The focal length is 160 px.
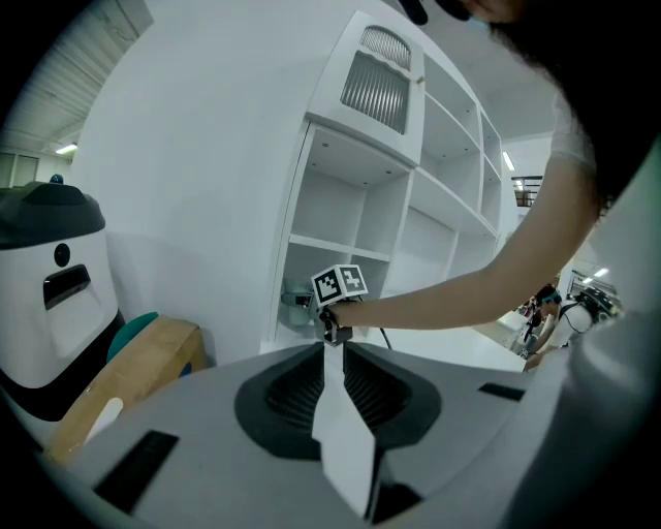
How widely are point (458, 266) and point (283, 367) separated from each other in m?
1.066

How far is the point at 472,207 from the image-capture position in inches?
19.26

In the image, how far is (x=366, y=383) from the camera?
7.8cm

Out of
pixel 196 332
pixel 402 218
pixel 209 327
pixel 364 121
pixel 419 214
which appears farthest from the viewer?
pixel 419 214

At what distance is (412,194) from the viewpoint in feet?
1.667

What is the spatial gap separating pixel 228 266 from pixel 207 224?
0.154 meters

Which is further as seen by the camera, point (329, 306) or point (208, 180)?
point (208, 180)

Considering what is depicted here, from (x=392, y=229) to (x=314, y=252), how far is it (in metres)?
0.284

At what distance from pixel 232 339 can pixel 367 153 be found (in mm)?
760

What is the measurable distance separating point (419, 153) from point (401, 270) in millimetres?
510

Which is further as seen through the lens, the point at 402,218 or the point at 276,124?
the point at 276,124

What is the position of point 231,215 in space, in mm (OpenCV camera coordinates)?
(-316, -160, 437)

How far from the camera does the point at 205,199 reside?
1.305ft

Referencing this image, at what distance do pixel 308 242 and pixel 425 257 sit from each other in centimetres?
68.8

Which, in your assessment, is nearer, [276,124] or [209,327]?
[276,124]

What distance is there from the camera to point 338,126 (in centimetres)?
25.9

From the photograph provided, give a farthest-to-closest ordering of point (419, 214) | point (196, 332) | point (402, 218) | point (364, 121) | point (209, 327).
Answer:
point (419, 214) → point (209, 327) → point (196, 332) → point (402, 218) → point (364, 121)

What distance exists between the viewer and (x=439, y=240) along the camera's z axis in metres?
0.752

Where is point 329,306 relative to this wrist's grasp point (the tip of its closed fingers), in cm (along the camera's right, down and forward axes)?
(-1.0, 3.3, 21.2)

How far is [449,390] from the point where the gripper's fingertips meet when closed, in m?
0.078

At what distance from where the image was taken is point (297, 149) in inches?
10.22

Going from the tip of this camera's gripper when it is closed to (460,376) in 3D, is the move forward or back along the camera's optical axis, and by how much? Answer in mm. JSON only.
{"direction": "back", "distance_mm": 62}

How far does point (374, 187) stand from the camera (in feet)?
1.633

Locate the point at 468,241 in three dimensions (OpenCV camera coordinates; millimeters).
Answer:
(801, -141, 731)

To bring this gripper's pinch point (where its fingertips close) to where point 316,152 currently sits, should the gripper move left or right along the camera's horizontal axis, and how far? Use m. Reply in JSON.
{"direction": "left", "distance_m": 0.045}

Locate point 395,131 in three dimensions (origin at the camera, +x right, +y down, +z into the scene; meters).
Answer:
(0.153, -0.319, 0.289)

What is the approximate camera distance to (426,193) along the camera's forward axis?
460mm
